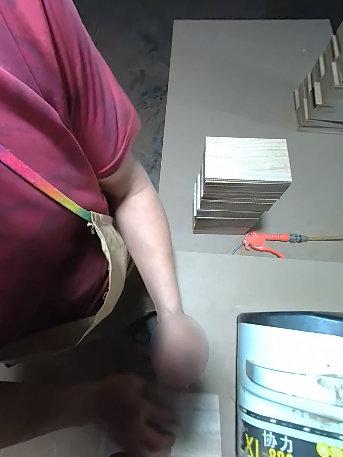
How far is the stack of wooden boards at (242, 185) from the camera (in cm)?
54.5
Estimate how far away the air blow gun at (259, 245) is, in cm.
65.0
